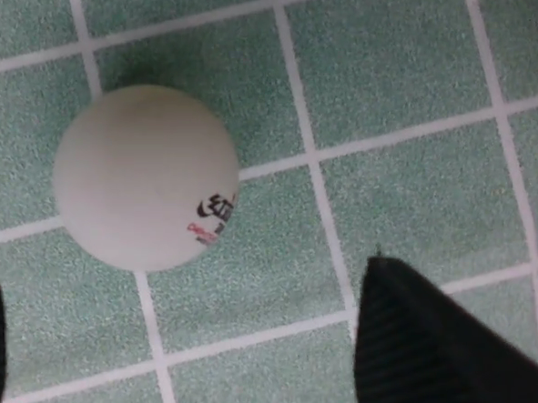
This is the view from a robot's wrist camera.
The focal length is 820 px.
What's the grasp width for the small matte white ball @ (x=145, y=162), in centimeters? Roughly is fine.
roughly 4 centimeters

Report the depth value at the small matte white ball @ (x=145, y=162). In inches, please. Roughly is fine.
Roughly 6 inches.

